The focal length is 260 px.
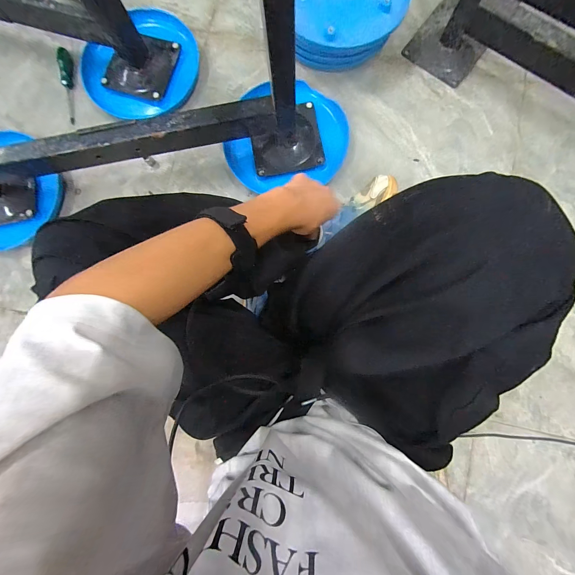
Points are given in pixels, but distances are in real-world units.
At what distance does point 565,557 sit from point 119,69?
4.925 feet

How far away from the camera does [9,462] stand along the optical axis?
11.4 centimetres

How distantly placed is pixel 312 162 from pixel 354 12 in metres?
0.34

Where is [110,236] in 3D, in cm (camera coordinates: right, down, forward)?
(-18.5, -5.3, 27.7)

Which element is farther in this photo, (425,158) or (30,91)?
(30,91)

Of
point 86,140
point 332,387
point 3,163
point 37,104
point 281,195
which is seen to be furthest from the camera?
point 37,104

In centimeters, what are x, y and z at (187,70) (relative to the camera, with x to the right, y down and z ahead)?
(-25.3, -54.6, 66.6)

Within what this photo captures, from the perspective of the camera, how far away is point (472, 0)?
54.0cm

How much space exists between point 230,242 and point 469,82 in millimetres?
777

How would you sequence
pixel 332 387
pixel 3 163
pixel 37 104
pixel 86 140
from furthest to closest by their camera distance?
1. pixel 37 104
2. pixel 3 163
3. pixel 86 140
4. pixel 332 387

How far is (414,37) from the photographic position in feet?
2.16

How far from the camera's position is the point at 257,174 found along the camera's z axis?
2.044 feet

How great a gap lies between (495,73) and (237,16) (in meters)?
0.67

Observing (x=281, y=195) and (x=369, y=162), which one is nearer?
(x=281, y=195)

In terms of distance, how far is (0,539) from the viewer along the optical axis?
10.0 cm

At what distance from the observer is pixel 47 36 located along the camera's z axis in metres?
0.70

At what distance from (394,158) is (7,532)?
2.472 ft

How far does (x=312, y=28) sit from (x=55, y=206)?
28.68 inches

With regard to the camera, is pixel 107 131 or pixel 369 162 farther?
pixel 369 162

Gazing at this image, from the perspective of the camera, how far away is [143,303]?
0.614 ft

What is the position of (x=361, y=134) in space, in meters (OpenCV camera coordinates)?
(0.180, -0.373, 0.644)

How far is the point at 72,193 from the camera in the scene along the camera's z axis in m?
0.66

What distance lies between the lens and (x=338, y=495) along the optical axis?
0.25 meters
